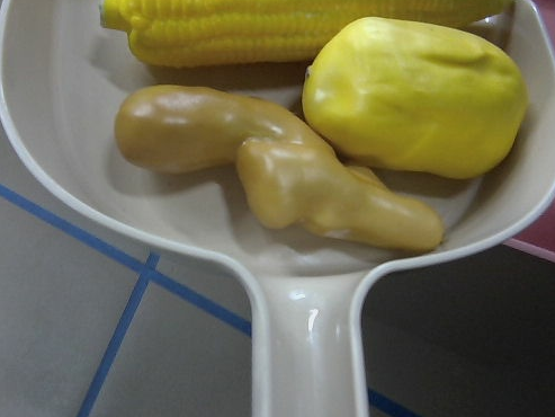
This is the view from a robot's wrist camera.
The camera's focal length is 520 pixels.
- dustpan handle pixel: [309, 372]
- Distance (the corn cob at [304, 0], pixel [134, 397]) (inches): 15.6
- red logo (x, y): red logo not visible
